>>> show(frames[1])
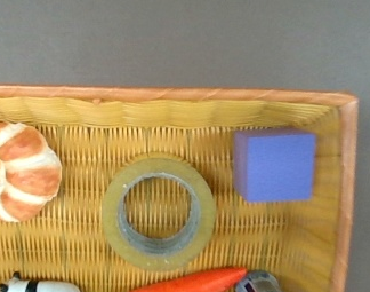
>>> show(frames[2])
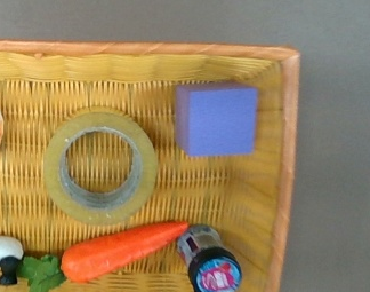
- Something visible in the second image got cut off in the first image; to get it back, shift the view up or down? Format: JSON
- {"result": "down"}
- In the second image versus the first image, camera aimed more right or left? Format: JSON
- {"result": "right"}
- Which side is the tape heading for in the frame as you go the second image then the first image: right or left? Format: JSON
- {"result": "right"}
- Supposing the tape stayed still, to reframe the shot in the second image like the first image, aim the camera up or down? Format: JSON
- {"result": "up"}
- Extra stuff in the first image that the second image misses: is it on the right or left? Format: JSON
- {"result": "left"}
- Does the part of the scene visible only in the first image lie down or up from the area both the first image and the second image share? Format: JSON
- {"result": "up"}
